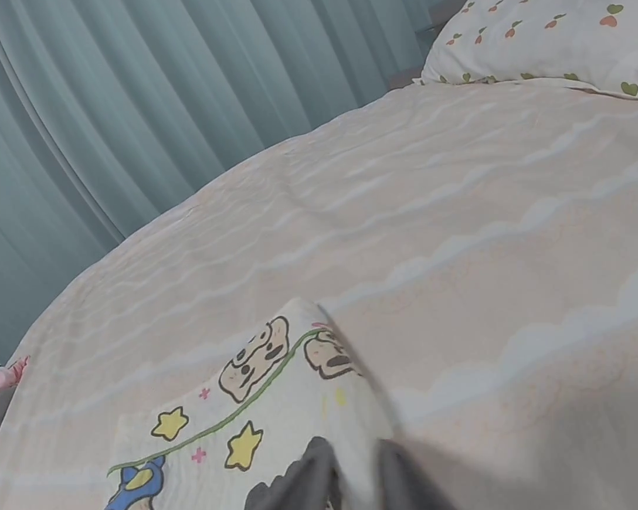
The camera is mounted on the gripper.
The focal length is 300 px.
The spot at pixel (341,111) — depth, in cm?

118.9 cm.

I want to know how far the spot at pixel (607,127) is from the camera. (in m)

0.183 m.

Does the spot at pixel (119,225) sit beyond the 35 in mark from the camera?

Yes.

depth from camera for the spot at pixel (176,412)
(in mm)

147 mm.

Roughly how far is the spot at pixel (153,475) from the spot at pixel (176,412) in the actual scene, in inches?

1.5 in.

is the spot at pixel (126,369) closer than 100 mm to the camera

No.

